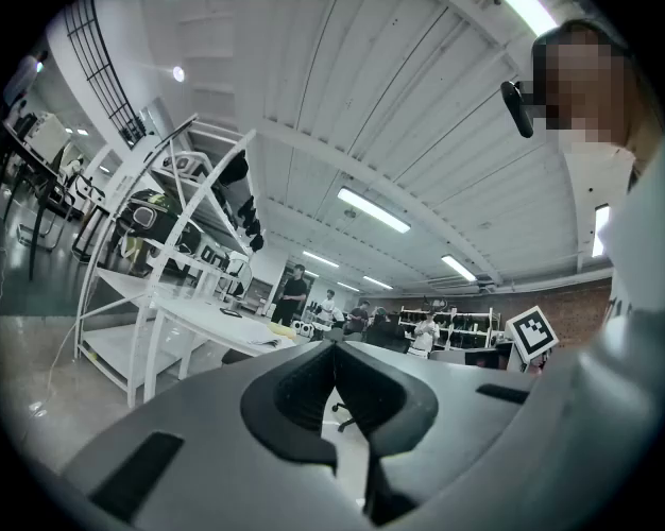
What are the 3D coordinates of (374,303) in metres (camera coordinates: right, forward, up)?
(1.596, 5.911, -1.442)

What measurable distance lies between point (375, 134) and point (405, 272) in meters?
3.856

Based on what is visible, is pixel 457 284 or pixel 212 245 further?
pixel 457 284

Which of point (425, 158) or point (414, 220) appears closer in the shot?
point (425, 158)

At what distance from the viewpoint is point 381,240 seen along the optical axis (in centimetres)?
360.5

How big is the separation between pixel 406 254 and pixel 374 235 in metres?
1.036

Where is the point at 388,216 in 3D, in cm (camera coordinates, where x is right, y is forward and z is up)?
(80.0, 217.2, 71.0)

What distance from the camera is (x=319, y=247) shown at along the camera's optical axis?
5.073 m

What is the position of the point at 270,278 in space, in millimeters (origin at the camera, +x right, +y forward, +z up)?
(-2186, 5419, -471)

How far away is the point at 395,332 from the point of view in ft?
5.637

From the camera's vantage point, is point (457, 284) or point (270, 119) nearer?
point (270, 119)

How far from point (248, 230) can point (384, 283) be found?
4.651 metres

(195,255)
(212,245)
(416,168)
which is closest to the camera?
(195,255)

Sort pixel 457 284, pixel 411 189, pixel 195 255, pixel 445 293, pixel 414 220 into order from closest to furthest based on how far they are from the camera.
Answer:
1. pixel 195 255
2. pixel 411 189
3. pixel 414 220
4. pixel 457 284
5. pixel 445 293

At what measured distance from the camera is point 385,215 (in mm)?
2168

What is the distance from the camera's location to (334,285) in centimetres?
580.9

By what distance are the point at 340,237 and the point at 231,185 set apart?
109.59 inches

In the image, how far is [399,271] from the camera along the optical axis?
4.594m

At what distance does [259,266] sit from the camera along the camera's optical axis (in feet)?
17.488

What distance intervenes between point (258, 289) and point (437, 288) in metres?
5.874

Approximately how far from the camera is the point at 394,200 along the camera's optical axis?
2.039 m

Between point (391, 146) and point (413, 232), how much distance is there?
177.7 cm

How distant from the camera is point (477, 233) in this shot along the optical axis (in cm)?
217.7
